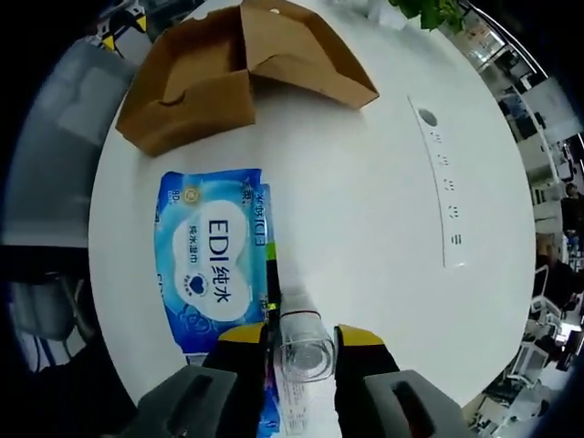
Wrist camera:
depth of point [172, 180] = 14.5 cm
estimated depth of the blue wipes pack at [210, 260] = 15.5 cm
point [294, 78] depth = 14.1 cm
